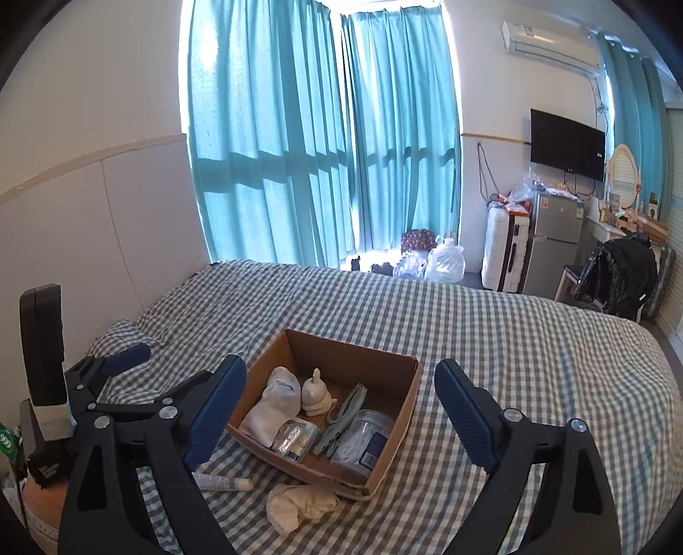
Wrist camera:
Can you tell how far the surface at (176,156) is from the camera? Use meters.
0.67
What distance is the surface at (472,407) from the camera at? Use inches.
3
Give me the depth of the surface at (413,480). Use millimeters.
271
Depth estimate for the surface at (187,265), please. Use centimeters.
80
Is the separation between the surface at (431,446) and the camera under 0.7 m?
yes
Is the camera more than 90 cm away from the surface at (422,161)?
yes
